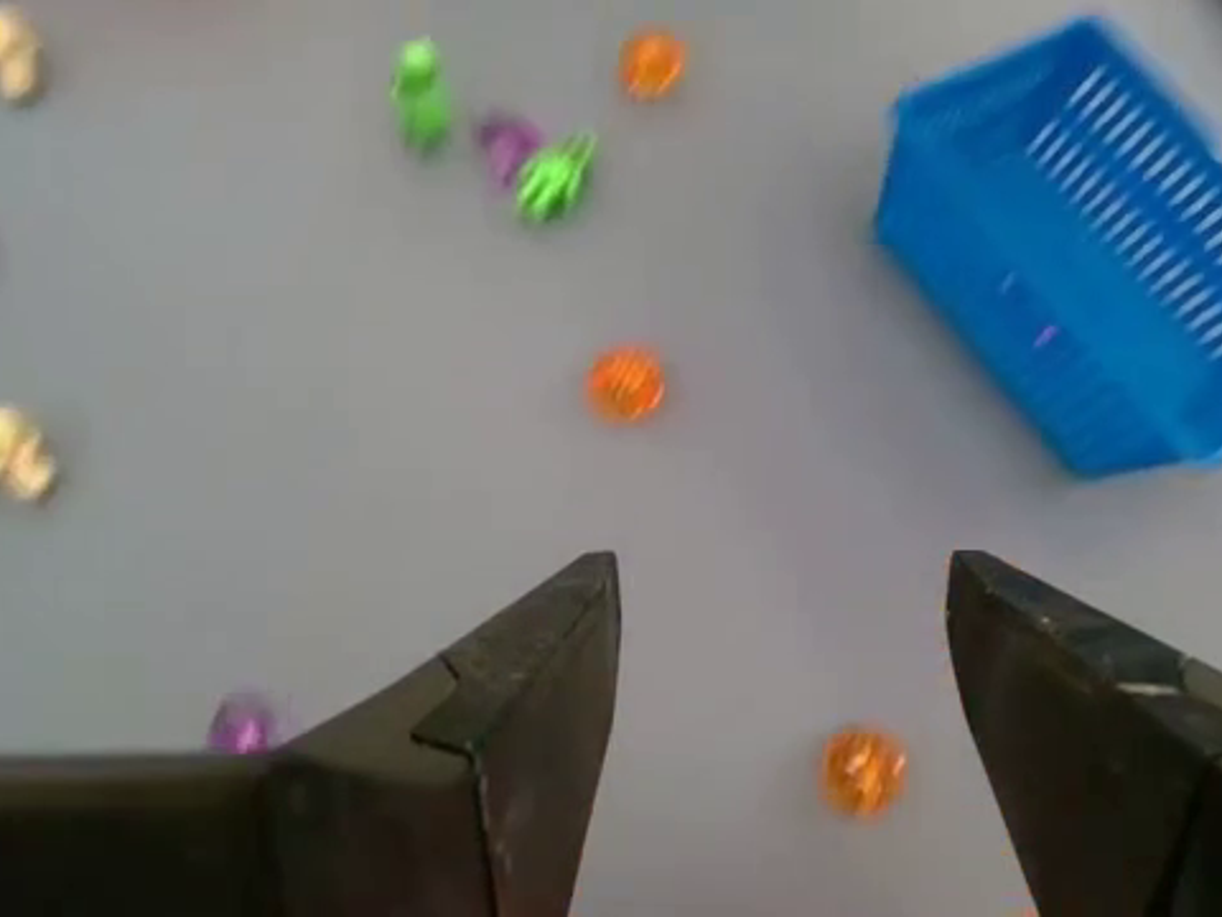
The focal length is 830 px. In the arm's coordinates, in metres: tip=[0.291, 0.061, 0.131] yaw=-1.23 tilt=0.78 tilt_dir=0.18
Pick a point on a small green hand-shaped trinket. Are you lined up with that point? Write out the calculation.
Small green hand-shaped trinket: at (553, 174)
Going straight down, the gripper lands at: (670, 712)
Offset right in the picture: about -0.048 m
Offset up in the picture: about 0.177 m
Picture right, in the arm's axes = (cos(yaw), sin(yaw)) = (cos(-1.23), sin(-1.23)) = (0.334, -0.942)
Picture up, in the arm's axes = (-sin(yaw), cos(yaw)) = (0.942, 0.334)
Move = offset right * picture right + offset up * picture up = -0.048 * (0.334, -0.942) + 0.177 * (0.942, 0.334) = (0.151, 0.104) m
New position = tip + move = (0.291, 0.061) + (0.151, 0.104) = (0.442, 0.165) m
Distance to move = sqrt(0.151^2 + 0.104^2) = 0.183 m
Lined up (within 0.02 m)? 0.183 >= 0.02, so no
